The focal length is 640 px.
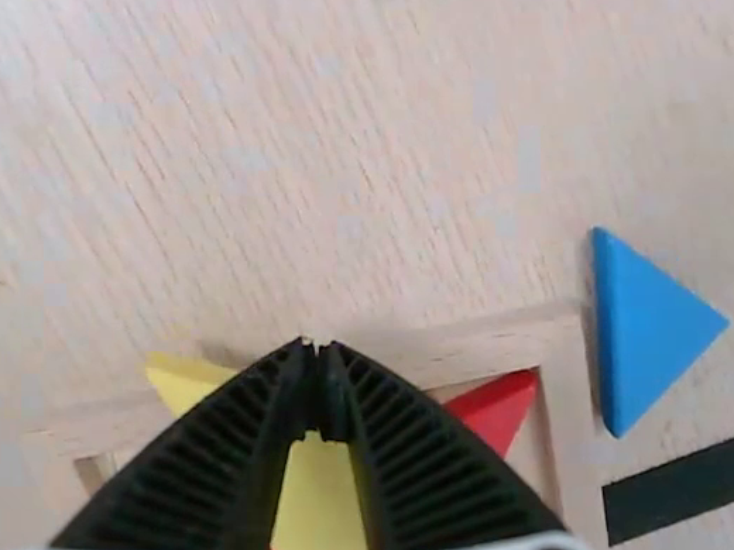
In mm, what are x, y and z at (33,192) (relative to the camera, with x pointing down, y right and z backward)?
(-16, -66, -125)

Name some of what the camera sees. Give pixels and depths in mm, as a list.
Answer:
- tray (473, 344): 143 mm

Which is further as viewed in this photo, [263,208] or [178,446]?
[263,208]

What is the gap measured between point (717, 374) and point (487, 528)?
0.092 metres

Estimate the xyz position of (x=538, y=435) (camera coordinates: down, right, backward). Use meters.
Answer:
(0.037, 0.040, -0.150)

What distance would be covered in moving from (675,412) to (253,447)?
0.343ft

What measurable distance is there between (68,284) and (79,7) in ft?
0.176

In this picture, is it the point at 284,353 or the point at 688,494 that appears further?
the point at 688,494

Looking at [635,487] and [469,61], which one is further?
[635,487]

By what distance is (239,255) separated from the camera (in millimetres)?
132

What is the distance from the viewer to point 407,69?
0.405 feet

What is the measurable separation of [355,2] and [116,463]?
11.2 cm

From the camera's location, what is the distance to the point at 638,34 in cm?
12.5

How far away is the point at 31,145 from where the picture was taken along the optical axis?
12.3 cm

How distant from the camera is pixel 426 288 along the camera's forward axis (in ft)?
0.452

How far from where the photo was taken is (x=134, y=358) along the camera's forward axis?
0.138 m

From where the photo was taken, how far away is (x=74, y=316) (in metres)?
0.134

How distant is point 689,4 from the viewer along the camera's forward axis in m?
0.124
